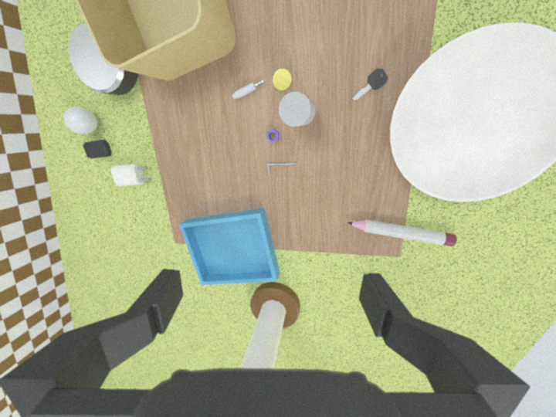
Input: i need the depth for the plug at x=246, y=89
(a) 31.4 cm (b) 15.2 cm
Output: a
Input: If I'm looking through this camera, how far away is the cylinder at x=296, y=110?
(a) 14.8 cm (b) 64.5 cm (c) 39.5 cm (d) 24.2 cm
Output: d
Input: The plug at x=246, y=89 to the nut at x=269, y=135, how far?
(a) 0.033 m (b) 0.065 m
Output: b
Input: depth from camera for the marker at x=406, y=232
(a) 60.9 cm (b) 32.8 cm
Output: b
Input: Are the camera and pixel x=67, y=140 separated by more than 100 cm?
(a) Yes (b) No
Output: b
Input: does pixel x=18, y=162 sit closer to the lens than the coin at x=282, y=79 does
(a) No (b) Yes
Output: a
